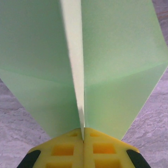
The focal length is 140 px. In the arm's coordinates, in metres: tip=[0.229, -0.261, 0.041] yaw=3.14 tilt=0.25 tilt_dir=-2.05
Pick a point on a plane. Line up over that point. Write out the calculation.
Plane: pixel (37, 63)
Spot straight below the gripper: (79, 117)
Offset right in the image ≈ -0.029 m
Offset up in the image ≈ 0.049 m
Image right, in the arm's axes = (cos(yaw), sin(yaw)) = (cos(3.14), sin(3.14)) = (-1.000, 0.002)
Image up, in the arm's axes = (-sin(yaw), cos(yaw)) = (-0.002, -1.000)
Move = offset right × image right + offset up × image up = -0.029 × (-1.000, 0.002) + 0.049 × (-0.002, -1.000) = (0.029, -0.049) m
New position = tip + move = (0.229, -0.261) + (0.029, -0.049) = (0.258, -0.310) m
Length of the move = √(0.029² + (-0.049)²) = 0.057 m
Lined up already (within 0.02 m)? 0.057 ≥ 0.02, so no
